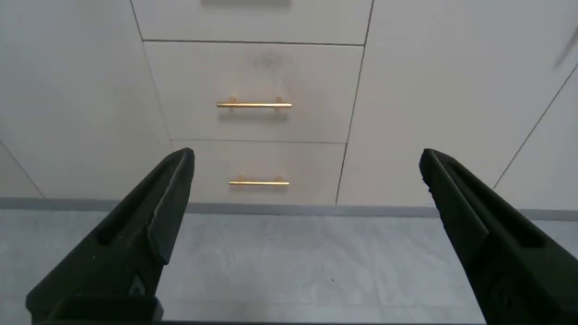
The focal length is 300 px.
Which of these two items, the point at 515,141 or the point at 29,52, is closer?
the point at 29,52

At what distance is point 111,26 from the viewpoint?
517 mm

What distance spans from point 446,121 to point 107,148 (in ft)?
2.65

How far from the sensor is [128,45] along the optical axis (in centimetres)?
54.2

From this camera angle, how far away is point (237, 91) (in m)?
0.61

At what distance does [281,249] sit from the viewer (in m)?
0.85

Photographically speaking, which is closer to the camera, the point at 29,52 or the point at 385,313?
the point at 29,52

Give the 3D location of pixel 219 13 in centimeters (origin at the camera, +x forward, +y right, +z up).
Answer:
(50.8, -11.8, 25.4)

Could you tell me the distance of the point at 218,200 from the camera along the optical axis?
867 millimetres

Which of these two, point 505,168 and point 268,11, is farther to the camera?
point 505,168

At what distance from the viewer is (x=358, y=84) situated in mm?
611

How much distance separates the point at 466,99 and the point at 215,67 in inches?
20.93

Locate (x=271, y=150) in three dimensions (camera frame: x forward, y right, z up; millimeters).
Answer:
(728, -43, 29)

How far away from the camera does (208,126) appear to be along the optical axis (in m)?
0.68

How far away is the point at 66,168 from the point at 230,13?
624 millimetres

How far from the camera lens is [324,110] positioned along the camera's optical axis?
2.143 ft

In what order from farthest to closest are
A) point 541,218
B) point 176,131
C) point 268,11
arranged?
1. point 541,218
2. point 176,131
3. point 268,11

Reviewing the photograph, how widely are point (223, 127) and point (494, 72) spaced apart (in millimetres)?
574

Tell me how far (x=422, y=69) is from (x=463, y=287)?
22.79 inches

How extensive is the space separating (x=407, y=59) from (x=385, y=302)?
58.8 centimetres

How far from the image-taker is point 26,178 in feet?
2.66

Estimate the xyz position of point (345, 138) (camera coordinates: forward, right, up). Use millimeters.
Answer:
(710, 131, 57)

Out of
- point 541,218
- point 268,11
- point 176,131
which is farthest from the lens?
point 541,218
